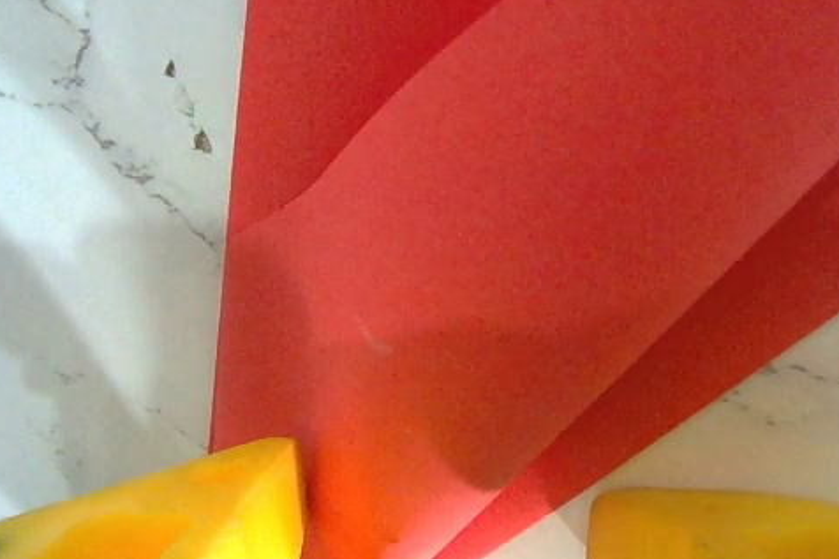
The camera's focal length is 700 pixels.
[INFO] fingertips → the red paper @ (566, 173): 5.1 cm.
